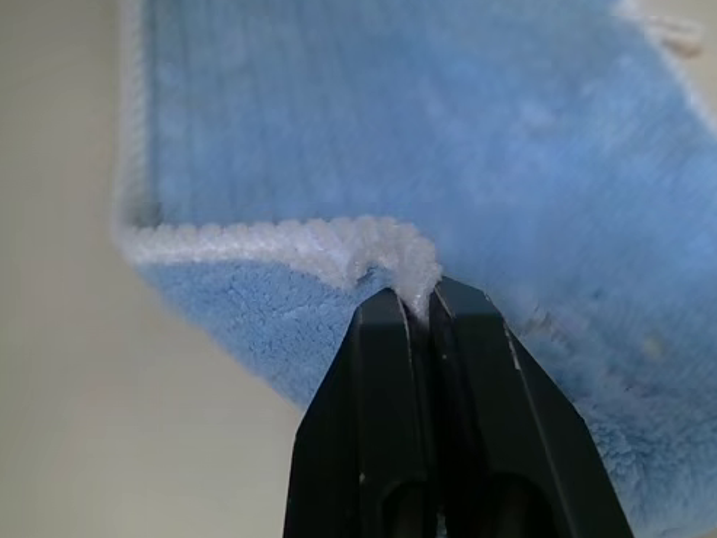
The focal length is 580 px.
the spot at (544,127) z-depth	16.3 centimeters.
the spot at (199,250) z-depth	11.6 centimeters.
the spot at (655,343) vs the spot at (700,243) nearer	The spot at (655,343).
distance the spot at (655,343) to the spot at (700,243)	4.0 centimeters.
the spot at (617,233) observed depth	14.3 centimeters.
larger camera distance the spot at (338,128) or the spot at (477,384)	The spot at (338,128).
